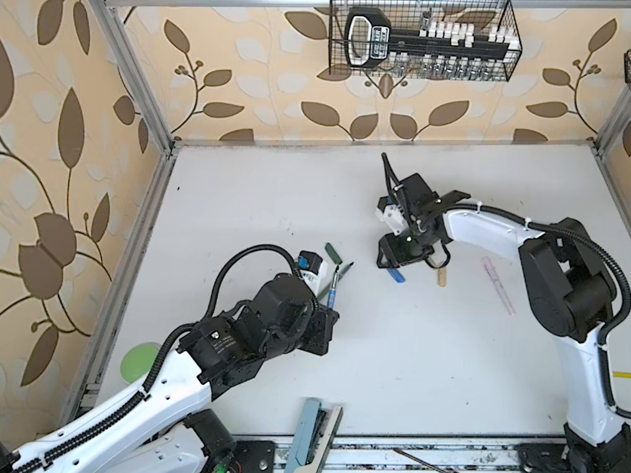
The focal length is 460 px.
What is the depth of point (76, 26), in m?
0.891
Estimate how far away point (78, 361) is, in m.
0.913
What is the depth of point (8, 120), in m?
0.709
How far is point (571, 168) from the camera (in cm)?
118.5
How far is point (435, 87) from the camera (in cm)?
112.9
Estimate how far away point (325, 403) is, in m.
0.813
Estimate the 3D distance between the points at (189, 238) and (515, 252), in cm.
75.5
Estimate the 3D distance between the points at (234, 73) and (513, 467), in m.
0.979
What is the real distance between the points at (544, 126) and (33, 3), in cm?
114.5
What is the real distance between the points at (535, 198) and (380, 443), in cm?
65.3
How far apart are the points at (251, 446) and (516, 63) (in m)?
0.827
